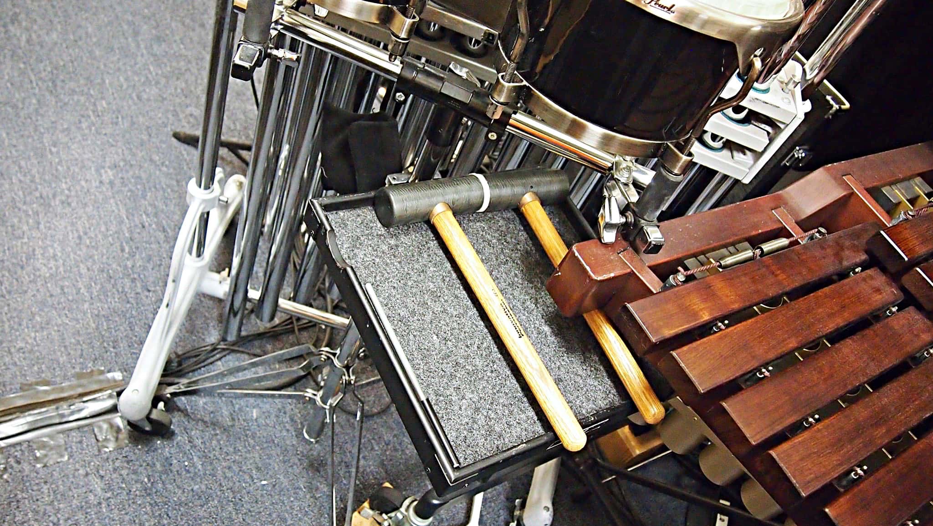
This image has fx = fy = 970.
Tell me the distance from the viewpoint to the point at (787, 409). around 89.5 cm
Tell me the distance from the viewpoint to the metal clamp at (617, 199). around 95.6 cm
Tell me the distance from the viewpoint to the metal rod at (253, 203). around 123.5 cm
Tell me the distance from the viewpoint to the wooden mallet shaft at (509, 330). around 98.1 cm
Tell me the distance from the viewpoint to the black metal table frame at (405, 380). around 92.3 cm
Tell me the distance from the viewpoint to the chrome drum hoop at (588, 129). around 83.6 cm
